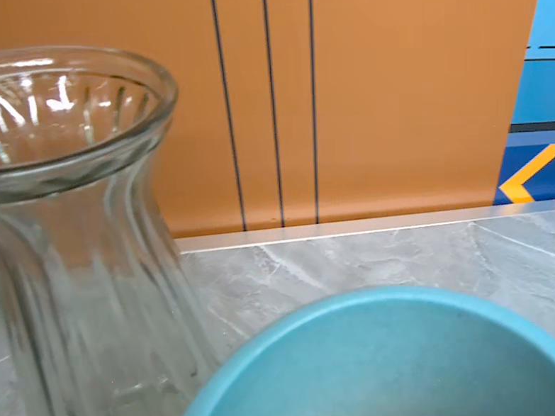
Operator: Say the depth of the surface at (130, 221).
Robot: Approx. 21.3cm
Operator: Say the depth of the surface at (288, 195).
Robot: Approx. 49.0cm
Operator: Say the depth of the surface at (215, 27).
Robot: Approx. 40.0cm
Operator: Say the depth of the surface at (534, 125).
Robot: Approx. 45.4cm
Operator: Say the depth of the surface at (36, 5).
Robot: Approx. 39.2cm
